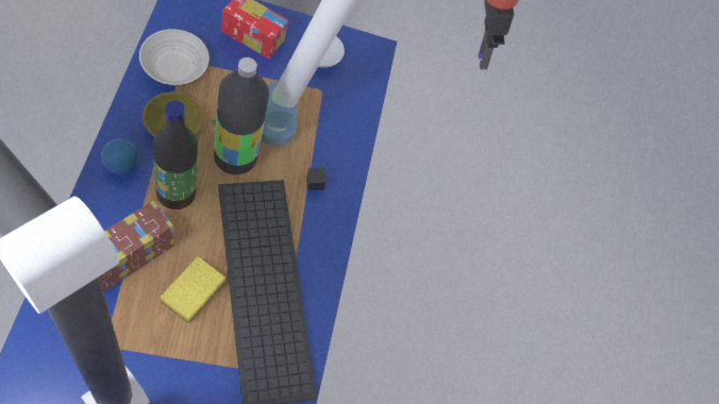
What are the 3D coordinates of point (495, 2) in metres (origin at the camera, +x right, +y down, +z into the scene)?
(0.215, -0.316, 1.172)

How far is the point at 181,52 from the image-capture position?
157.5cm

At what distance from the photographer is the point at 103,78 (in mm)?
2490

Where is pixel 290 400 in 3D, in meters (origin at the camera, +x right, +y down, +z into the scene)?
(-0.120, 0.345, 1.300)

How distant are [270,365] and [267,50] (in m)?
0.680

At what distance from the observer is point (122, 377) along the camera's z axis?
3.106ft

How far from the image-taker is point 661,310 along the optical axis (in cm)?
255.4

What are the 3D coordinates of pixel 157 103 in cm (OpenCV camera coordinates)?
(-40.6, -19.8, 149.0)

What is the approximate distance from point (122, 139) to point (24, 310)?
0.354 metres

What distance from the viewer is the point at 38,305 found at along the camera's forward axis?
57.8cm

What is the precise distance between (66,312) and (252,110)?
676mm

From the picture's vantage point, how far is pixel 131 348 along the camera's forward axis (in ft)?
4.246

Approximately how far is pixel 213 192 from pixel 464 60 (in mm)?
1650

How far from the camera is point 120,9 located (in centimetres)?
262.5

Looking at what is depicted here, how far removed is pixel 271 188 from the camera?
1.469 m

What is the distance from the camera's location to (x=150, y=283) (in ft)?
4.430

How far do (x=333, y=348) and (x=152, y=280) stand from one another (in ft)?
3.266
